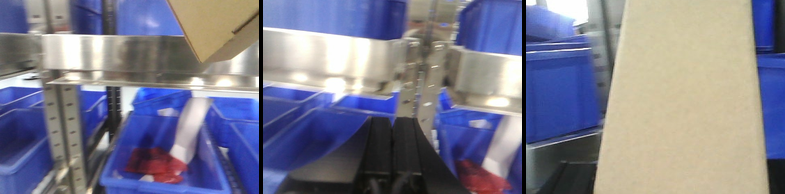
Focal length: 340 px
Give me the direct distance from the spot at pixel (666, 169) to the spot at pixel (679, 113). Measure in m. Format: JSON -> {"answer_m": 0.015}
what is distance of the tan cardboard box at (684, 108) to the camera
Measure in m. Format: JSON -> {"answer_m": 0.092}
What's the distance to the spot at pixel (679, 113) from the camera position (m)? Format: JSON -> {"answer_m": 0.092}
How far into the scene is the spot at pixel (642, 151), counting from the camera (m)? Format: JSON -> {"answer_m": 0.090}
The spot at pixel (666, 169) — depth (m)? Format: JSON -> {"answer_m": 0.088}
From the viewpoint of this shot, is the spot at pixel (671, 81) under 0.2m away? Format: JSON -> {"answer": true}
Guess how far the spot at pixel (728, 62) is from the lens. Measure in m. Format: JSON -> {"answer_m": 0.093}
Kindly provide the distance between the tan cardboard box at (684, 108) and the spot at pixel (767, 128). Measure in m. Format: JSON -> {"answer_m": 0.507}
